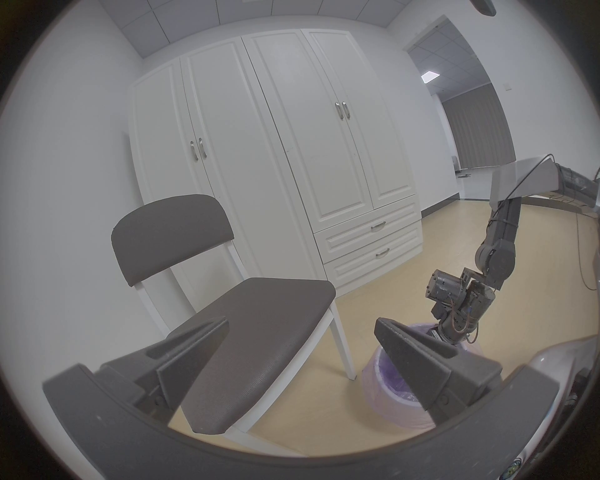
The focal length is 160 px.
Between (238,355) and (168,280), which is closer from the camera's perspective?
(238,355)

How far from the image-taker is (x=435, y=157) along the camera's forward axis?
4.957 feet

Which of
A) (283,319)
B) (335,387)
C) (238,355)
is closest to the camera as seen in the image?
(238,355)

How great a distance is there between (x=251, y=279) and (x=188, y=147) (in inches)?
27.99

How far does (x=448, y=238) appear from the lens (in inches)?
40.92

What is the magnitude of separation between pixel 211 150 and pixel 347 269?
98.4cm

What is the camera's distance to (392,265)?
1012mm

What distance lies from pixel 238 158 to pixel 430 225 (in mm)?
1797

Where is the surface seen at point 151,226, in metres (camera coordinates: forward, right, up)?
(0.366, -0.431, 0.044)

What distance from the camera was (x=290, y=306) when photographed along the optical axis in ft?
1.088

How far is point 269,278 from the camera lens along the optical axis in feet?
1.679

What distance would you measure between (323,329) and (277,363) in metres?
0.156

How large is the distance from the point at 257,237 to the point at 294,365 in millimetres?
628

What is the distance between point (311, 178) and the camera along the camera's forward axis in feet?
2.590

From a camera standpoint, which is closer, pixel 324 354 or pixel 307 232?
pixel 324 354

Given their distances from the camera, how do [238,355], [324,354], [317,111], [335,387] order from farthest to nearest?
[317,111] > [324,354] > [335,387] > [238,355]

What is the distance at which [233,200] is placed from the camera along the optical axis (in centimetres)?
73.5

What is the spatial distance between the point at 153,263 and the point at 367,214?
0.982 metres

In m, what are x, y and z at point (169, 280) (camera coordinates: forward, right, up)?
(0.910, -0.893, -0.273)

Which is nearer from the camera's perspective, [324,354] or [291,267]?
[324,354]

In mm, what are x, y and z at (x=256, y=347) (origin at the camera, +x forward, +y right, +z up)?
(243, -75, -184)

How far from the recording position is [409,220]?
957 millimetres

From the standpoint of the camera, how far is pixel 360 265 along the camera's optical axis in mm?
947
